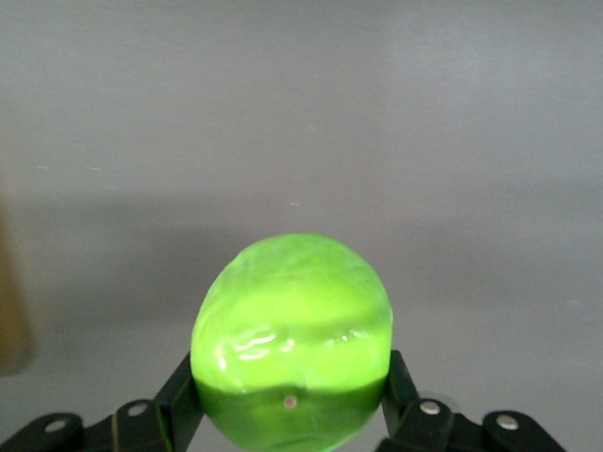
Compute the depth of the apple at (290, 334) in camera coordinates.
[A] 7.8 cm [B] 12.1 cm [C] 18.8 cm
B

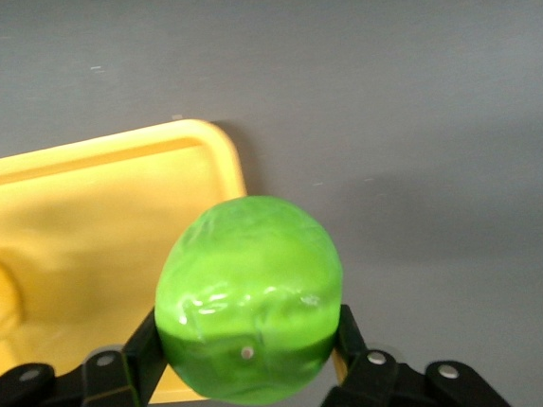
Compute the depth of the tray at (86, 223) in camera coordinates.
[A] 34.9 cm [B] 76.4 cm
A

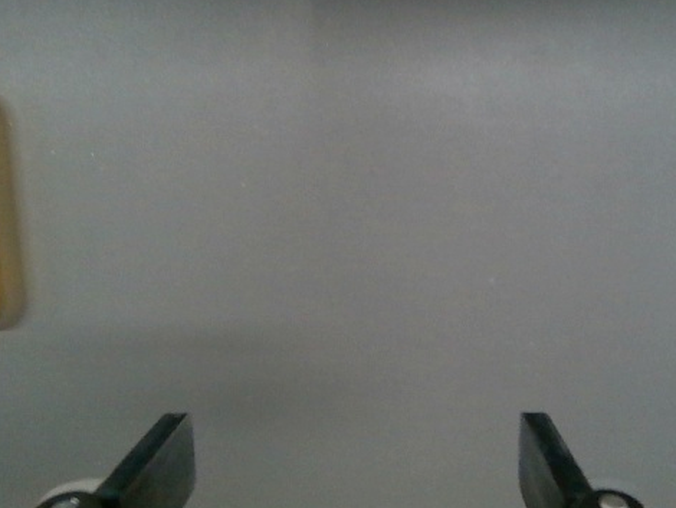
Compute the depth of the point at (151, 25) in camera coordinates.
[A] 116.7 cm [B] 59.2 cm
B

